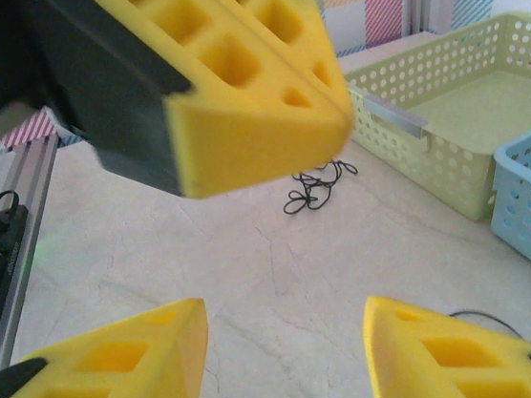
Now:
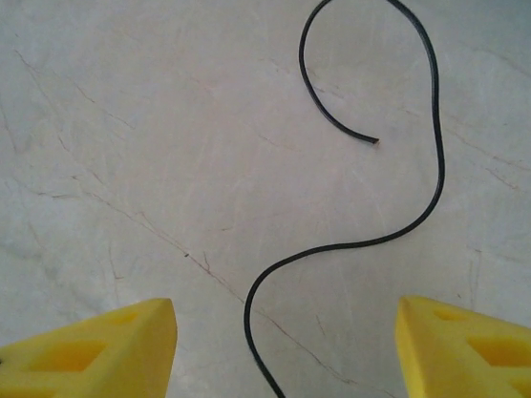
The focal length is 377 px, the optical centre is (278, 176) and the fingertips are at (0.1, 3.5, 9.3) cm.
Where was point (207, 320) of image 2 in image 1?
out of view
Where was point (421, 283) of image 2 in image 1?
out of view
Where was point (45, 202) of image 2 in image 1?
[289, 328]
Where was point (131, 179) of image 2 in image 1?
[348, 333]
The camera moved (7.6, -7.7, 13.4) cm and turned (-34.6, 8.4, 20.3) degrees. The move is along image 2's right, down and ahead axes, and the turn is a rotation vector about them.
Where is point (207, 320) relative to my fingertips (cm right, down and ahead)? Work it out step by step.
Match in image 1: out of view, so can't triangulate
Depth ≈ 13.4 cm
Right of the camera = (x - centre x) × depth / focal length = (207 - 278) × 13.4 / 377 = -2.5 cm
Down from the camera = (y - centre y) × depth / focal length = (320 - 176) × 13.4 / 377 = 5.1 cm
Offset = (right, down, depth) - fingertips = (-2.5, 5.1, 13.4) - (0.1, 3.5, 9.3) = (-2.6, 1.6, 4.1) cm
Is that point where the fingertips would close? no
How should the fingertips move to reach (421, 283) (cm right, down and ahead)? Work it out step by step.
Match in image 1: out of view, so can't triangulate
Depth ≈ 11.9 cm
Right of the camera = (x - centre x) × depth / focal length = (421 - 278) × 11.9 / 377 = 4.5 cm
Down from the camera = (y - centre y) × depth / focal length = (283 - 176) × 11.9 / 377 = 3.4 cm
Offset = (right, down, depth) - fingertips = (4.5, 3.4, 11.9) - (0.1, 3.5, 9.3) = (4.4, -0.1, 2.6) cm
Is that point where the fingertips would close? no
